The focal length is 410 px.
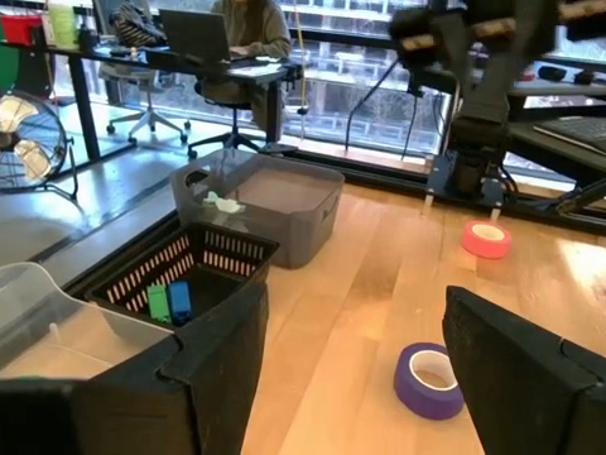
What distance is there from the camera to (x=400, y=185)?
0.70 metres

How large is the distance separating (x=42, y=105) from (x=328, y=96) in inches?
76.89

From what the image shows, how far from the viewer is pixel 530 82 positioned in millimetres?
993

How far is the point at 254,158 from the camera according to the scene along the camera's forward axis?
0.64 meters

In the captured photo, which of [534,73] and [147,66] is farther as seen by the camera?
[147,66]

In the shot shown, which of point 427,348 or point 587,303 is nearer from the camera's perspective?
point 427,348

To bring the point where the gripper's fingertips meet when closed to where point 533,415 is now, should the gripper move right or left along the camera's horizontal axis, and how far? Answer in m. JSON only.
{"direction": "right", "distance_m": 0.026}

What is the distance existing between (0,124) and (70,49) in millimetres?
547

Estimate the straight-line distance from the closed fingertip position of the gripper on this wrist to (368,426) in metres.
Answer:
0.25

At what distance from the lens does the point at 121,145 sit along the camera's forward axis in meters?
3.06

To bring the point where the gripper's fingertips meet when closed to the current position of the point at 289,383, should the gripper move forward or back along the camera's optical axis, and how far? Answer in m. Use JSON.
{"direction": "forward", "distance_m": 0.238}

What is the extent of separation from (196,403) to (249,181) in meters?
0.60

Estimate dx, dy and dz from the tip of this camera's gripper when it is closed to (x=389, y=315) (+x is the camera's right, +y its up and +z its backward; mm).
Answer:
(79, -73, -323)

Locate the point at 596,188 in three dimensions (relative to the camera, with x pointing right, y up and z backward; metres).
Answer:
(0.445, 0.058, -0.600)

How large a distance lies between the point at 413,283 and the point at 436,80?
0.82 m

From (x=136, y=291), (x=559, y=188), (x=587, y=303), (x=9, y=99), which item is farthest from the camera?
(x=9, y=99)

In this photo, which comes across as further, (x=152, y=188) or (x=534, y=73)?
(x=152, y=188)

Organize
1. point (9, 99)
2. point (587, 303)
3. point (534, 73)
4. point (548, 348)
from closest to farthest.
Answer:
point (548, 348), point (587, 303), point (534, 73), point (9, 99)

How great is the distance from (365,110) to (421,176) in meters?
2.65

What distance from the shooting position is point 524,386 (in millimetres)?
69

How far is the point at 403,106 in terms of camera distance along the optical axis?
10.351ft

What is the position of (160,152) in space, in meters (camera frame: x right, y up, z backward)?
(-1.055, 0.559, -3.078)

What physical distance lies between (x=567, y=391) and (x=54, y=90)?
4.05m

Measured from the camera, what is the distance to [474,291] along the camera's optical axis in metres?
0.48

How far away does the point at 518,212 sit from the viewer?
0.66 m

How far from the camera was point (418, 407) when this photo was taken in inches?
12.80

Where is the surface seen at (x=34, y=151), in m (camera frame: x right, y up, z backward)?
(-1.449, 0.413, -2.242)
